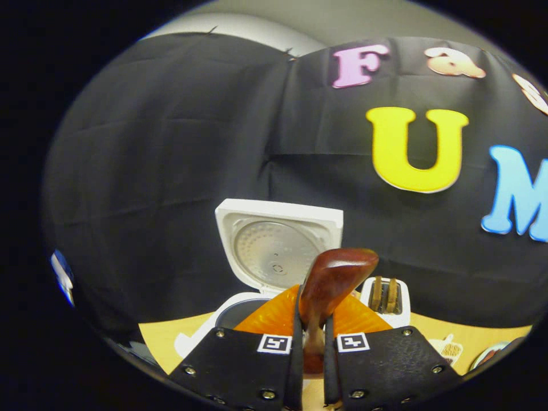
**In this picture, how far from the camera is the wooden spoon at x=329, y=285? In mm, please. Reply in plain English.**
In camera coordinates, the wooden spoon at x=329, y=285 has a depth of 70 mm.

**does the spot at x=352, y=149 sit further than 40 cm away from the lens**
yes

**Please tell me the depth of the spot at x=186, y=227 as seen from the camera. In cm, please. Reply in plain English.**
The distance from the camera to the spot at x=186, y=227 is 84.0 cm.

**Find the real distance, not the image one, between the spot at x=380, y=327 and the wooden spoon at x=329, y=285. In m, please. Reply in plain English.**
The vector from the spot at x=380, y=327 to the wooden spoon at x=329, y=285 has a length of 0.046 m.

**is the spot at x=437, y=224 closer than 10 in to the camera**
no

